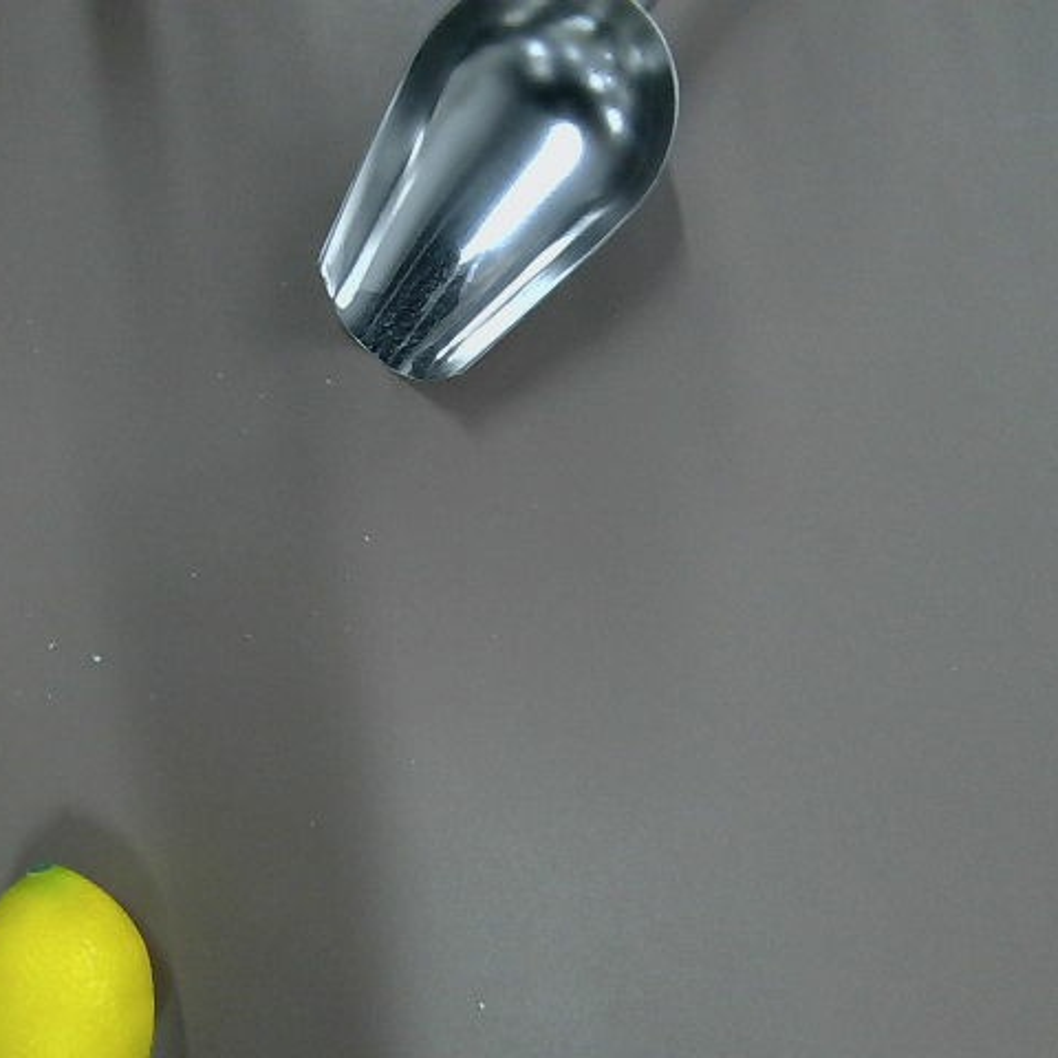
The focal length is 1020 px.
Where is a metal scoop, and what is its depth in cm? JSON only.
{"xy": [521, 142], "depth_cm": 37.3}
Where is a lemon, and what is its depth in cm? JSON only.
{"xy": [56, 964], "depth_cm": 35.2}
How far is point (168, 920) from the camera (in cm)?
40.4
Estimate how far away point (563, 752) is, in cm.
38.8
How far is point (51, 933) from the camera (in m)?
0.357
